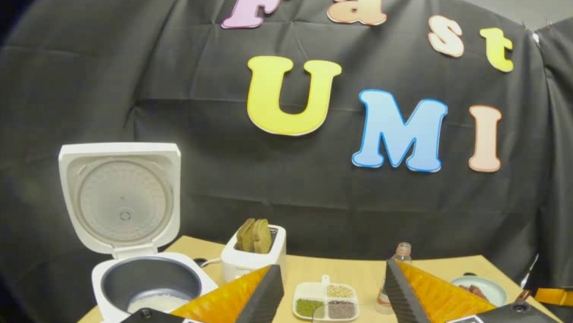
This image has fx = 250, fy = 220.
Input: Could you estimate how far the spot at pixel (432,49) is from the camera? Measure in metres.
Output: about 0.77 metres
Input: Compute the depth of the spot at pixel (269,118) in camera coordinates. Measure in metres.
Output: about 0.89 metres
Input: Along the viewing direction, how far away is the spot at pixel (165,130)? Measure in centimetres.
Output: about 92 centimetres
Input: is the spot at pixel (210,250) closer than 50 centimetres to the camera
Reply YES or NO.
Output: NO
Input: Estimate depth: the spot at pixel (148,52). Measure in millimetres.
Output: about 886 millimetres
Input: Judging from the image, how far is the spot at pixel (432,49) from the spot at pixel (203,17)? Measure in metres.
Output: about 1.03 metres
